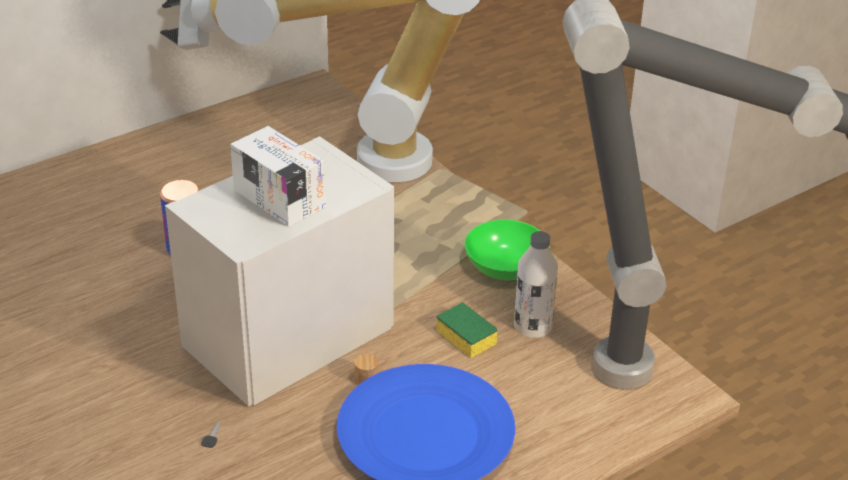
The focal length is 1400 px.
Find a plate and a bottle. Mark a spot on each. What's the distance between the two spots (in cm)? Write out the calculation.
Plate: pixel (426, 424), depth ≈ 204.8 cm
Bottle: pixel (536, 288), depth ≈ 215.1 cm
Offset in the image plane ≈ 25.9 cm
Depth offset = 215.1 - 204.8 = 10.3 cm
Total distance = sqrt(offset in the image plane^2 + depth offset^2) = sqrt(25.9^2 + 10.3^2) = 27.9 cm
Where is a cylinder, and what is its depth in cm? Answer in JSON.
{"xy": [365, 367], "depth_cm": 209.8}
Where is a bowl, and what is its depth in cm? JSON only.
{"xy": [499, 247], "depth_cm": 238.3}
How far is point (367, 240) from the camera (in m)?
2.074
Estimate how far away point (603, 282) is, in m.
3.729
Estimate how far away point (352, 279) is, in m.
2.093
